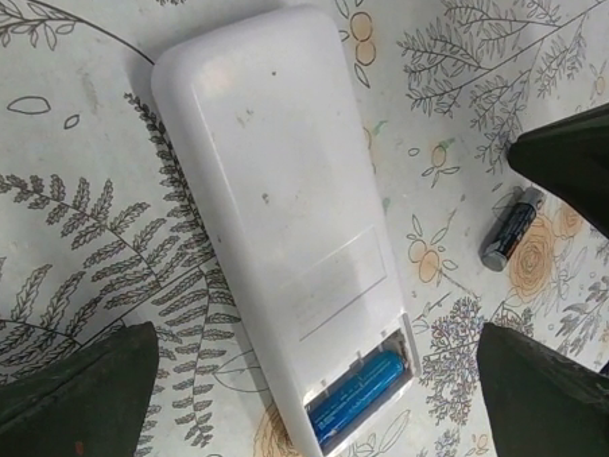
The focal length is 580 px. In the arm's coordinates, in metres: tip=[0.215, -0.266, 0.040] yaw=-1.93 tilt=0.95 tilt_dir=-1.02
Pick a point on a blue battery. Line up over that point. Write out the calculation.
Blue battery: at (356, 398)
Going straight down, the gripper lands at: (281, 328)
Offset right in the image ≈ 0.034 m
Offset up in the image ≈ -0.032 m
Image right, in the arm's axes = (cos(yaw), sin(yaw)) = (cos(-1.93), sin(-1.93)) = (-0.352, -0.936)
Image up, in the arm's axes = (-sin(yaw), cos(yaw)) = (0.936, -0.352)
Move = offset right × image right + offset up × image up = 0.034 × (-0.352, -0.936) + (-0.032) × (0.936, -0.352) = (-0.042, -0.021) m
New position = tip + move = (0.215, -0.266) + (-0.042, -0.021) = (0.173, -0.287) m
Length of the move = √((-0.042)² + (-0.021)²) = 0.047 m
Lined up before moving (within 0.02 m)? 0.047 ≥ 0.02, so no
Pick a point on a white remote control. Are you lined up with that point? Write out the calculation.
White remote control: at (282, 196)
Going straight down, the gripper lands at: (281, 328)
Offset right in the image ≈ -0.001 m
Offset up in the image ≈ 0.036 m
Image right, in the arm's axes = (cos(yaw), sin(yaw)) = (cos(-1.93), sin(-1.93)) = (-0.352, -0.936)
Image up, in the arm's axes = (-sin(yaw), cos(yaw)) = (0.936, -0.352)
Move = offset right × image right + offset up × image up = -0.001 × (-0.352, -0.936) + 0.036 × (0.936, -0.352) = (0.034, -0.012) m
New position = tip + move = (0.215, -0.266) + (0.034, -0.012) = (0.249, -0.278) m
Length of the move = √(0.034² + (-0.012)²) = 0.036 m
Lined up (within 0.02 m)? 0.036 ≥ 0.02, so no
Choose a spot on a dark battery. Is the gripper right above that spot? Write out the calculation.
Dark battery: at (508, 227)
Going straight down, the gripper lands at: (281, 328)
Offset right in the image ≈ 0.133 m
Offset up in the image ≈ 0.018 m
Image right, in the arm's axes = (cos(yaw), sin(yaw)) = (cos(-1.93), sin(-1.93)) = (-0.352, -0.936)
Image up, in the arm's axes = (-sin(yaw), cos(yaw)) = (0.936, -0.352)
Move = offset right × image right + offset up × image up = 0.133 × (-0.352, -0.936) + 0.018 × (0.936, -0.352) = (-0.030, -0.131) m
New position = tip + move = (0.215, -0.266) + (-0.030, -0.131) = (0.185, -0.397) m
Length of the move = √((-0.030)² + (-0.131)²) = 0.134 m
Lined up (within 0.02 m)? 0.134 ≥ 0.02, so no
